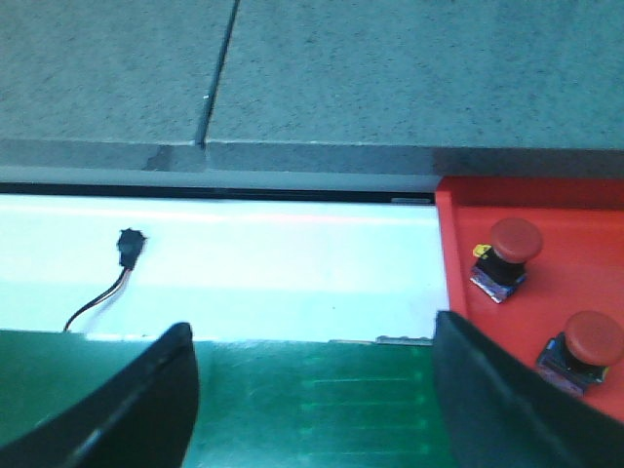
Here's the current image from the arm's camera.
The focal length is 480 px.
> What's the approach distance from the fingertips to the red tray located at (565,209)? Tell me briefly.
About 13.6 in, forward only.
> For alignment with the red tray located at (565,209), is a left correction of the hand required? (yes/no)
no
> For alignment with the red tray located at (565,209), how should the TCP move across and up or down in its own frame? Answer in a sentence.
You'd move 9.5 in to the right and 3.2 in down.
